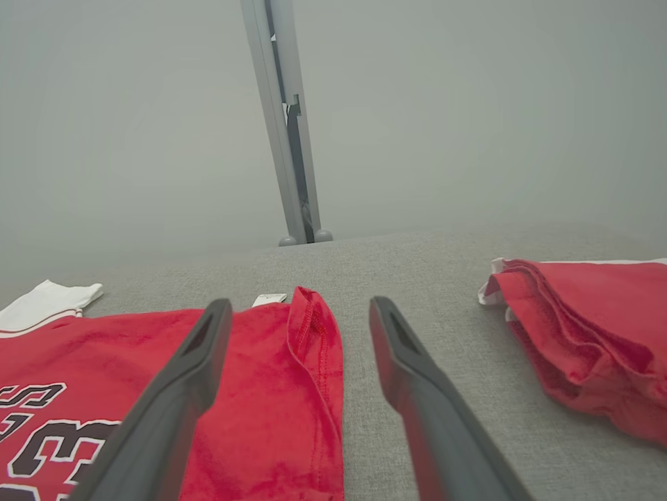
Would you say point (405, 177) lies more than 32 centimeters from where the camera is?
yep
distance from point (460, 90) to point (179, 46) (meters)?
0.49 meters
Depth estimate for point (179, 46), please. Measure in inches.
23 inches
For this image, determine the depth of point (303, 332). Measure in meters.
0.25 meters
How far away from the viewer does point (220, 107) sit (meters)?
0.62 meters
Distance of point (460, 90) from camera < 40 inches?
yep
